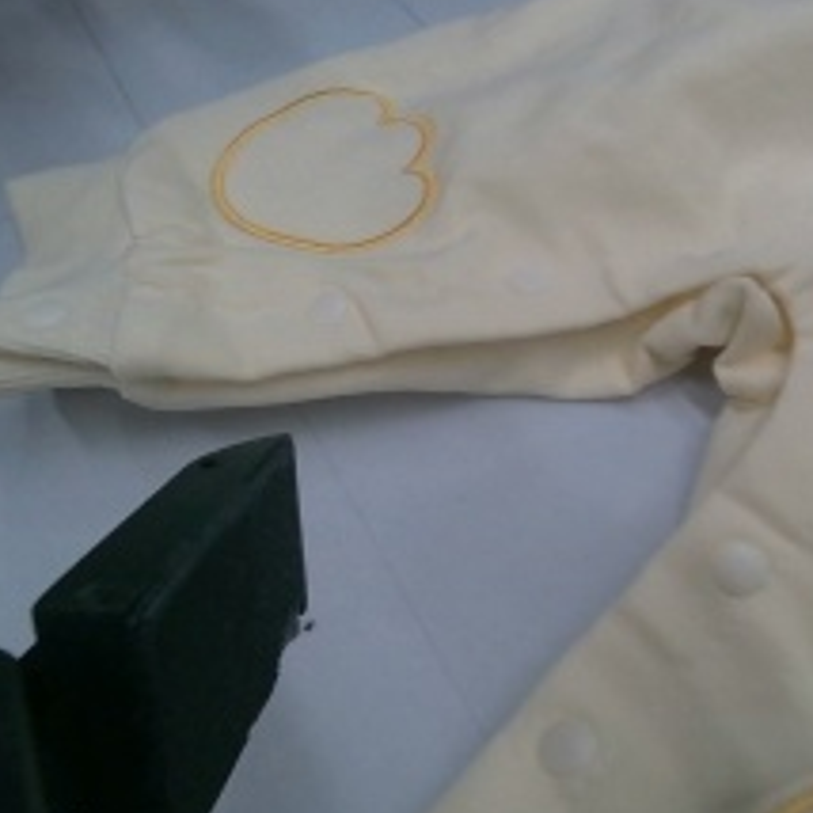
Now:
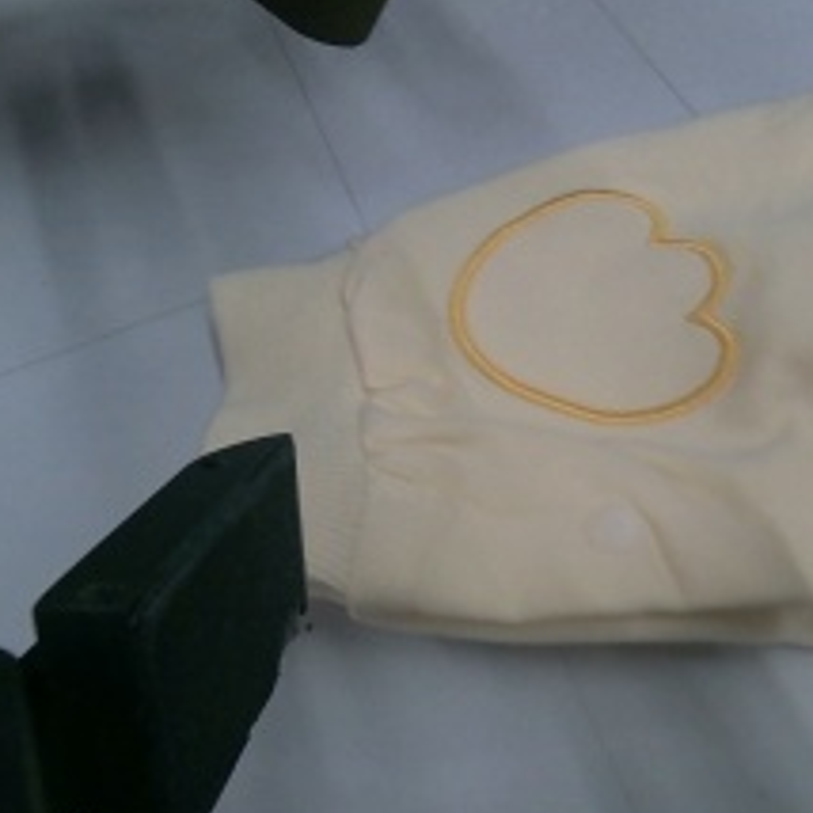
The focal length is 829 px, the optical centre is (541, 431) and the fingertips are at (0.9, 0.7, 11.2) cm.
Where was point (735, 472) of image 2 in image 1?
[427, 264]
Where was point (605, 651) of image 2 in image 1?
[337, 409]
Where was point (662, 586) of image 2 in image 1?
[363, 341]
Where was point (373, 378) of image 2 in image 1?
[139, 228]
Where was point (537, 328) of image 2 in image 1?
[283, 191]
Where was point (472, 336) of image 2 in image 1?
[229, 201]
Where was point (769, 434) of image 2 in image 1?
[456, 237]
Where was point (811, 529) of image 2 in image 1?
[481, 294]
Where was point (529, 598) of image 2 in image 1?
[261, 361]
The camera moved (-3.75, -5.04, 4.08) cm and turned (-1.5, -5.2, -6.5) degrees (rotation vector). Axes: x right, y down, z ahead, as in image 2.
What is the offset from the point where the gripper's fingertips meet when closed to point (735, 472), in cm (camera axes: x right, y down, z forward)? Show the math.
Match in image 1: (427, 264)
Lens distortion: small
With the camera's turn undone = (427, 264) rotated by (1.5, 5.2, 6.5) degrees = (523, 235)
Shift in y = 235 - 472 = -237 px
Pixels from centre = 235 - 431 = -196 px
Depth = (focal length * move down - pixels from centre * move ahead) / shift = (829 * (-5.04) - (-196) * 4.08) / (-237) = (-4178.16 - (-799.68)) / (-237) = -3378.48 / (-237) = 14.3 cm
Right of the camera = (x - centre x) * depth / focal length = (735 - 541) * 14.3 / 829 = 3.3 cm
Down from the camera = (y - centre y) * depth / focal length = (472 - 431) * 14.3 / 829 = 0.7 cm
From the fingertips = (right, down, depth) - fingertips = (3.3, 0.7, 14.3) - (0.9, 0.7, 11.2) = (2.4, 0.0, 3.1) cm
If I closed now, would that point be between the fingertips? no
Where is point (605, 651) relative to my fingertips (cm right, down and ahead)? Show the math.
Match in image 1: (337, 409)
Lens distortion: small
With the camera's turn undone = (337, 409) rotated by (1.5, 5.2, 6.5) degrees = (420, 370)
Shift in y = 370 - 651 = -281 px
Pixels from centre = 370 - 431 = -61 px
Depth = (focal length * move down - pixels from centre * move ahead) / shift = (829 * (-5.04) - (-61) * 4.08) / (-281) = (-4178.16 - (-248.88)) / (-281) = -3929.28 / (-281) = 14.0 cm
Right of the camera = (x - centre x) * depth / focal length = (605 - 541) * 14.0 / 829 = 1.1 cm
Down from the camera = (y - centre y) * depth / focal length = (651 - 431) * 14.0 / 829 = 3.7 cm
From the fingertips = (right, down, depth) - fingertips = (1.1, 3.7, 14.0) - (0.9, 0.7, 11.2) = (0.2, 3.0, 2.8) cm
If I closed now, would that point be between the fingertips? no
